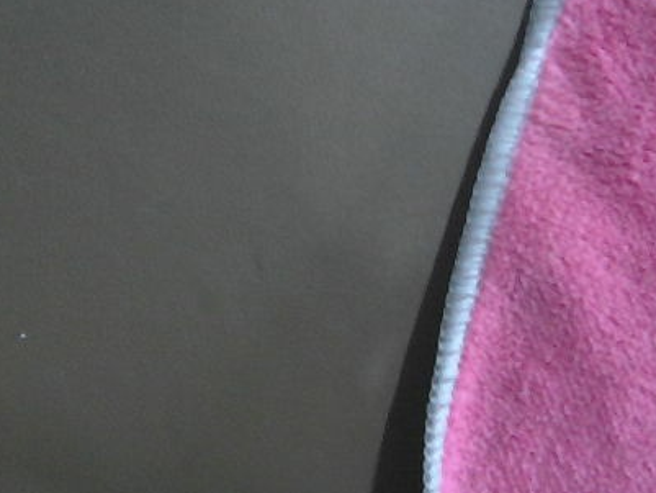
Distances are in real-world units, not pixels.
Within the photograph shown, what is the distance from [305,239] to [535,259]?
0.051 metres

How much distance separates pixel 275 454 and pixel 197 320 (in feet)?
0.113

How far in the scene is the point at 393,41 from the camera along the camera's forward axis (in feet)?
0.527

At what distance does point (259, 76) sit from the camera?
0.162m

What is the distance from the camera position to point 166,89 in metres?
0.162

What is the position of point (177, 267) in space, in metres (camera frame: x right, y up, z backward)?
(-0.032, -0.004, -0.166)

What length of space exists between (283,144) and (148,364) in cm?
5.6

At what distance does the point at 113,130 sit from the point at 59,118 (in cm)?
1.1

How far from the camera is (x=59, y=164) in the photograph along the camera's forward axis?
0.164 meters

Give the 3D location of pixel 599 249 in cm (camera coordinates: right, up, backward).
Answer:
(6.0, -0.1, -16.3)

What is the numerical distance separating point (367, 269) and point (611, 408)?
0.206ft

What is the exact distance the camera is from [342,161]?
164 mm

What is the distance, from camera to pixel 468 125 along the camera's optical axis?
0.163 metres

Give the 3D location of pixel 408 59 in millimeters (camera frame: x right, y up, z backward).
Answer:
(17, 40, -161)

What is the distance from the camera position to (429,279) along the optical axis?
0.545ft

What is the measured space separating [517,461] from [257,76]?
0.102 m

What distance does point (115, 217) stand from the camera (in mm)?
165

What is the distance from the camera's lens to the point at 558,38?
0.160m
